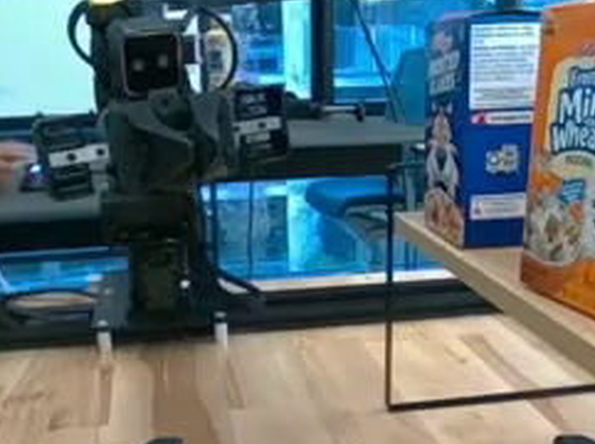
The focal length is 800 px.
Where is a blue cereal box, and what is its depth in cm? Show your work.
Position in the image: (480, 43)
Edge pixels: (477, 246), (485, 14)
Apparent size = sqrt((485 - 477)^2 + (246 - 14)^2) = 232 px
Actual size ≈ 11.9 cm
Distance = focal length * actual size / apparent size = 800 * 11.9 / 232 = 41.0 cm
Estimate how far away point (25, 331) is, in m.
0.746
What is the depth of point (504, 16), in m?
0.404
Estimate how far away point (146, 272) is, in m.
0.744
